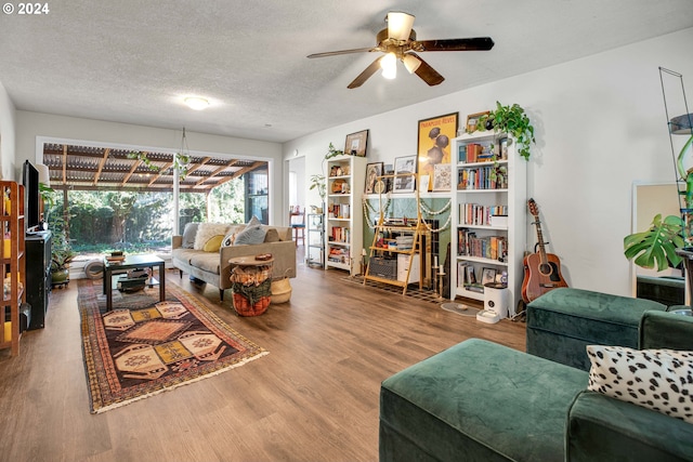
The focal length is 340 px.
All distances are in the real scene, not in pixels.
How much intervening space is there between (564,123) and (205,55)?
3.58 metres

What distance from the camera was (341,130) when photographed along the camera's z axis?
238 inches

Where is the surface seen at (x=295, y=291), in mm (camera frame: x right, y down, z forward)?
(-678, 799, 4457)

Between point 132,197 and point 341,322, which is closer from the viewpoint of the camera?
point 341,322

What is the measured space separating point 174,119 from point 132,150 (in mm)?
1099

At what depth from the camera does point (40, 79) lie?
3.74 meters

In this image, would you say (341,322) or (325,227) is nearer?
(341,322)

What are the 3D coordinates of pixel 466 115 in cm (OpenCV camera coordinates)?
(148, -143, 418)

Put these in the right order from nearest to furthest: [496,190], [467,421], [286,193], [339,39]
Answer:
[467,421] < [339,39] < [496,190] < [286,193]

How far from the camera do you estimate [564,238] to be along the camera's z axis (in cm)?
344

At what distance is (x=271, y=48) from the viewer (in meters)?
3.05

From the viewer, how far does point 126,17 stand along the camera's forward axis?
256 cm

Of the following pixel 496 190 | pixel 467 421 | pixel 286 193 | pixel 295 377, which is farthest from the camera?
pixel 286 193

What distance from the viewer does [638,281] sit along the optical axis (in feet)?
9.74

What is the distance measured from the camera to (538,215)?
11.7 ft

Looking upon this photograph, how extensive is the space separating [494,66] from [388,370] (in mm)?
3139

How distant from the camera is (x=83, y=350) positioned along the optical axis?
2.63m

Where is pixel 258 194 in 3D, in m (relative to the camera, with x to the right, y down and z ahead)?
(-1.97, -0.82, 7.53)

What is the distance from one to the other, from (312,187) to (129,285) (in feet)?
10.6

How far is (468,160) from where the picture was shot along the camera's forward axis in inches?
154

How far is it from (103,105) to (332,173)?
343 cm

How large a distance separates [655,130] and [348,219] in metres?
3.81
